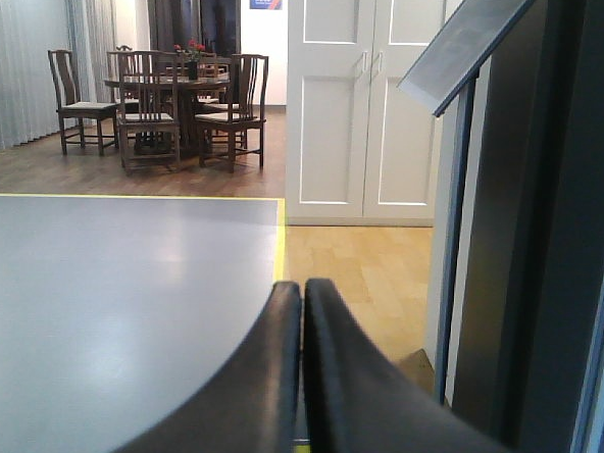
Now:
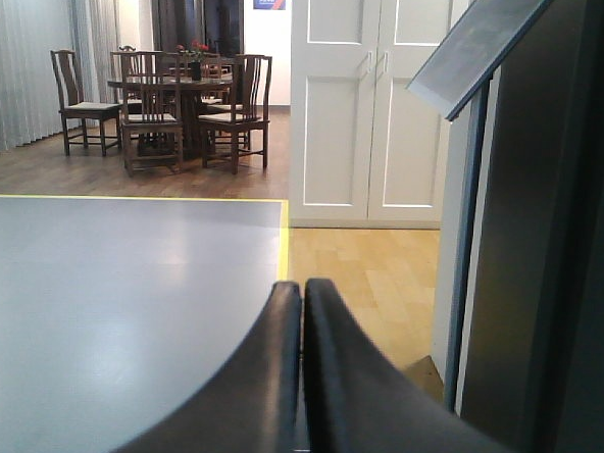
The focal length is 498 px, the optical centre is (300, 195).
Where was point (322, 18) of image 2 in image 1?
[318, 19]
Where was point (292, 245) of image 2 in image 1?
[289, 242]
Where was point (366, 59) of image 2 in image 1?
[361, 59]
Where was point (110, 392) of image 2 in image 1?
[110, 386]
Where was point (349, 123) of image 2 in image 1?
[344, 122]
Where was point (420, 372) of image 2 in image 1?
[414, 365]
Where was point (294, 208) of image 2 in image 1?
[290, 206]
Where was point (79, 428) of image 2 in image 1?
[79, 420]
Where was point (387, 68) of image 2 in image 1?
[382, 68]
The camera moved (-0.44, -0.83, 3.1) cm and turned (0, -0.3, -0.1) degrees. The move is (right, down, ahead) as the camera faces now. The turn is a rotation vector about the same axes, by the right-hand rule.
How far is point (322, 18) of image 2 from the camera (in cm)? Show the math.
In image 1: (318, 19)
Lens distortion: small
With the camera's turn undone = (318, 19) rotated by (0, 0.3, 0.1) degrees = (321, 19)
Parallax in x = 321 - 322 = -1 px, too small to triangulate
Depth by eye: about 241.4 cm
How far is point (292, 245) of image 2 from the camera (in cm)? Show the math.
In image 1: (289, 242)
Lens distortion: small
With the camera's turn undone = (289, 242) rotated by (0, 0.3, 0.1) degrees = (292, 242)
Parallax in y = 242 - 245 = -3 px, too small to triangulate
Depth by eye: about 250.9 cm
